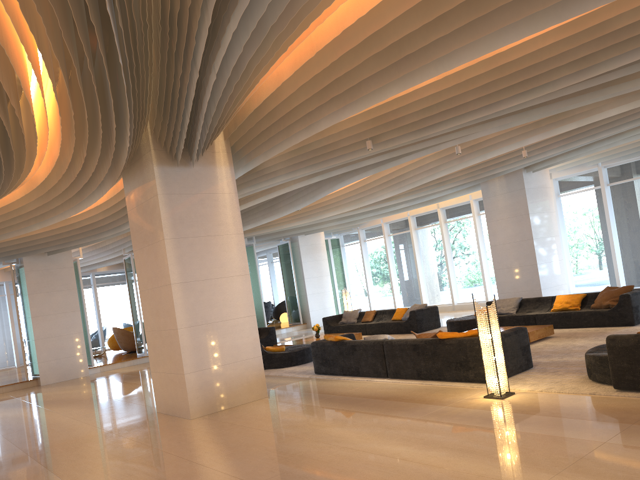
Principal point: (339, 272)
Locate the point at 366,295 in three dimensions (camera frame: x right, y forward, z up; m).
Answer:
(1.10, 22.28, -0.96)

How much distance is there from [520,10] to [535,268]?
950 centimetres

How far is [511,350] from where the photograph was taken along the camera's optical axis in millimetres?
7126

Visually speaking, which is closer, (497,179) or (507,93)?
(507,93)

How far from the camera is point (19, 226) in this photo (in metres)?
11.2

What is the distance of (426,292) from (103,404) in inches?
486

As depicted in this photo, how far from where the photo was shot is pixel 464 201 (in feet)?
58.7

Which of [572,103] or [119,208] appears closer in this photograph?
[572,103]

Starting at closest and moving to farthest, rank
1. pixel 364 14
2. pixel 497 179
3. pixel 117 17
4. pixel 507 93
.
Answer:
1. pixel 364 14
2. pixel 117 17
3. pixel 507 93
4. pixel 497 179

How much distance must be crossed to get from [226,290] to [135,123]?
2.71m

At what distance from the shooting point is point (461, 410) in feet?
19.4

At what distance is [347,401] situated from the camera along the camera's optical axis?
23.7ft

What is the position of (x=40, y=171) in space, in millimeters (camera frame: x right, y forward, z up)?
(-4888, 9083, 1646)

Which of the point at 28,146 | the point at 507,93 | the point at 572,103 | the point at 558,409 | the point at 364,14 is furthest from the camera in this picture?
the point at 28,146

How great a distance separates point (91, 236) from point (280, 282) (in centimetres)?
1365

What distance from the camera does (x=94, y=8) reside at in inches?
162

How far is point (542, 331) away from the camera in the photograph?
9.62 metres

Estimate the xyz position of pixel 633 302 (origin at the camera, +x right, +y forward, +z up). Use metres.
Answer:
(5.13, 9.66, -0.54)

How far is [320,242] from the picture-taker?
70.7 feet

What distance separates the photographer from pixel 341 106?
21.4 feet

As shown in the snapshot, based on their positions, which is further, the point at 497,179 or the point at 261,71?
the point at 497,179

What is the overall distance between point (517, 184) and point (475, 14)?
9.33 metres

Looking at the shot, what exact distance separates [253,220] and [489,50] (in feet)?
36.7
